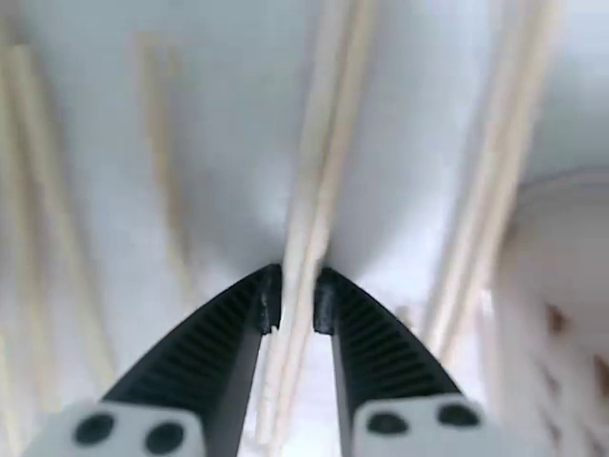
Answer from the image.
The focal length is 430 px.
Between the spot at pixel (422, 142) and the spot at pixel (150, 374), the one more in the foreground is the spot at pixel (150, 374).
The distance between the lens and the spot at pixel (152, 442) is 72 mm.
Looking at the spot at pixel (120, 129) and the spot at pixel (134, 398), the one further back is the spot at pixel (120, 129).
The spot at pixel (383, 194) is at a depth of 117 mm.
